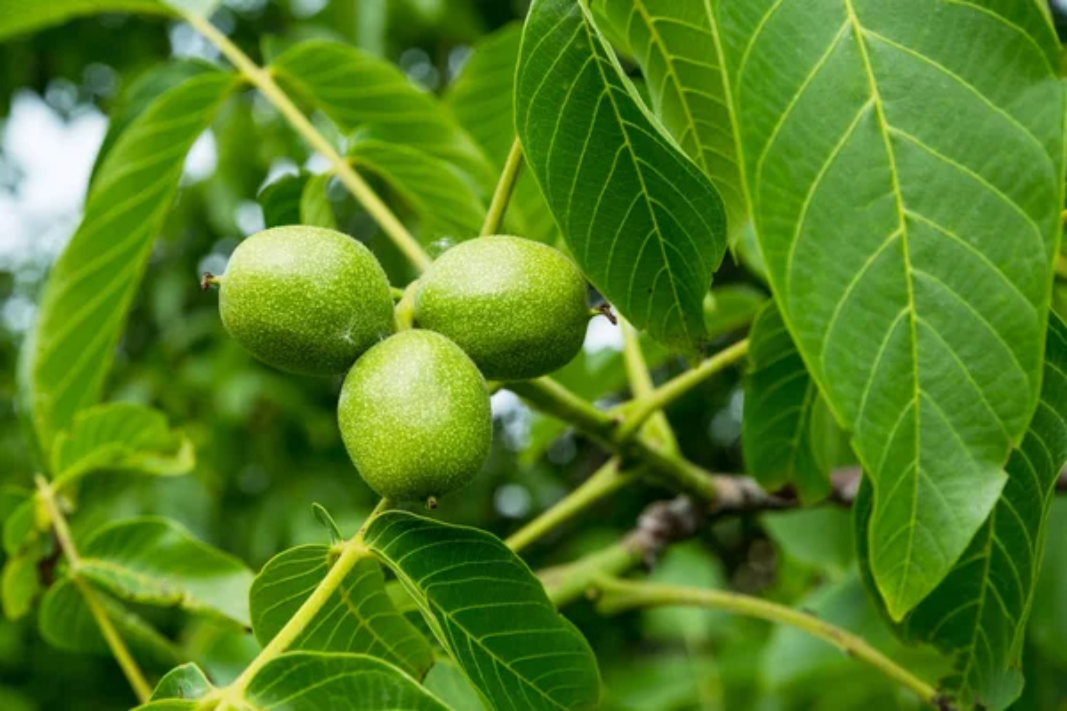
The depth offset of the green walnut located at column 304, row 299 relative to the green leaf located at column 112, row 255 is -6.0 in.
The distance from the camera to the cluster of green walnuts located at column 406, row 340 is 17.5 in.
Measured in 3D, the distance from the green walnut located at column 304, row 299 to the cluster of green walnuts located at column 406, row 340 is 1.1 in.
